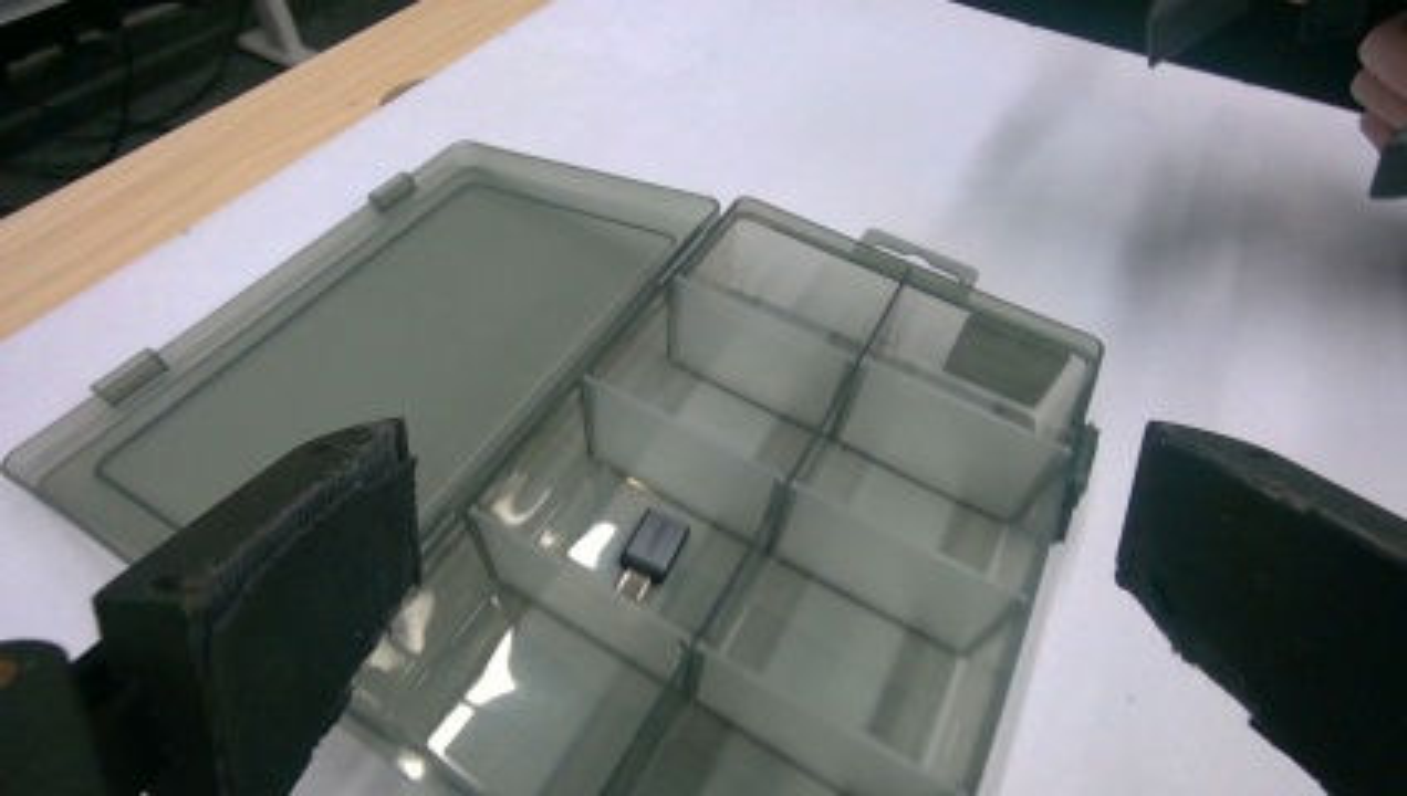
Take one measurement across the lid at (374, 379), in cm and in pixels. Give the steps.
True size: about 20.5 cm
Edges: (122, 555), (653, 186)
Size in pixels = sqrt((653 - 122)^2 + (555 - 186)^2) = 647 px
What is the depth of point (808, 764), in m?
0.178
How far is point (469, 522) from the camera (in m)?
0.178
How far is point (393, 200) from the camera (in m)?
0.295
